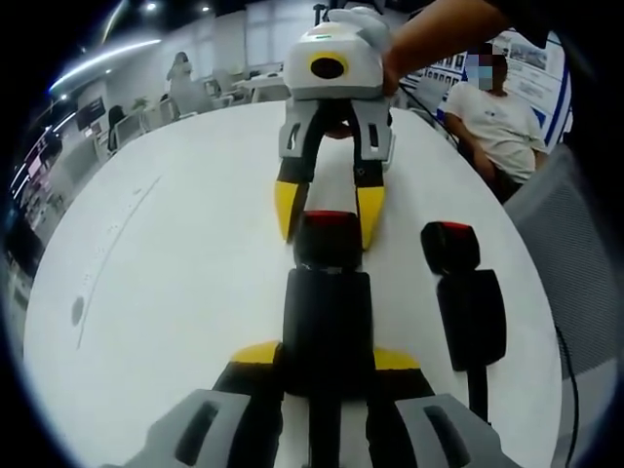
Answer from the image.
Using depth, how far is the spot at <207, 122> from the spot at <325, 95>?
510 mm
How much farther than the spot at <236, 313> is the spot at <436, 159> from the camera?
168 mm
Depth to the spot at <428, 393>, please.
60 mm
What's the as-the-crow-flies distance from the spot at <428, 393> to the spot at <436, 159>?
368 mm
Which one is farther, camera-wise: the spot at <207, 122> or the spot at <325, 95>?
the spot at <207, 122>
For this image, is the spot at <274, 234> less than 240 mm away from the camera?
yes
